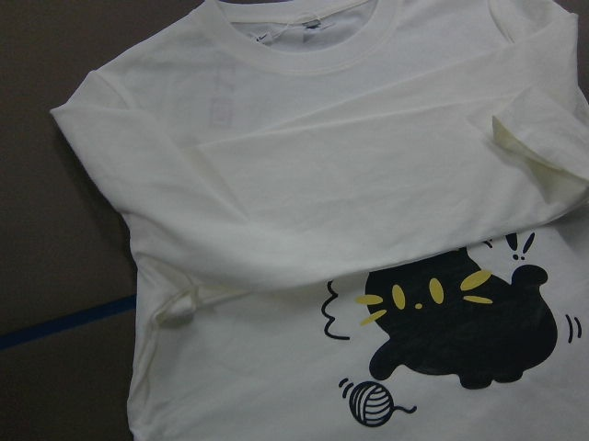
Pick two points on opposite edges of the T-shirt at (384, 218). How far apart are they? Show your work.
True size: about 34.6 cm
Edges: (126, 220), (555, 218)
Apparent size = sqrt((555 - 126)^2 + (220 - 218)^2) = 429 px
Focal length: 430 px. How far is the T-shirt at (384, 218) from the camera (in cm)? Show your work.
Depth = focal length * true size / apparent size = 430 * 34.6 / 429 = 34.7 cm
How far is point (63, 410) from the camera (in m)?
0.29
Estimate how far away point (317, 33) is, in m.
0.40
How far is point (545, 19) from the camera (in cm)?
42.9
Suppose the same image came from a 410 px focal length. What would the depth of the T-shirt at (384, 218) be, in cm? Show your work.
Depth = focal length * true size / apparent size = 410 * 34.6 / 429 = 33.1 cm
